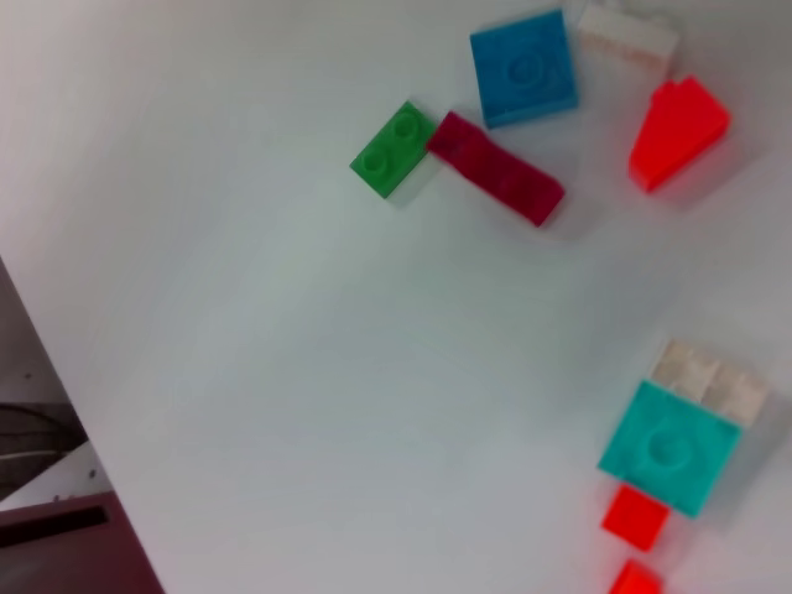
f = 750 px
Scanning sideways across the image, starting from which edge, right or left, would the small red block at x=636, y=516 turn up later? Left
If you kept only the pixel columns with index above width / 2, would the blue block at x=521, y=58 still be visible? Yes
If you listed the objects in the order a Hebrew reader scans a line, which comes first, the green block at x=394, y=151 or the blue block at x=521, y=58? The blue block
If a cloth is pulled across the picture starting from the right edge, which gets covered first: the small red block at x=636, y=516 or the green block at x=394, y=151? The small red block
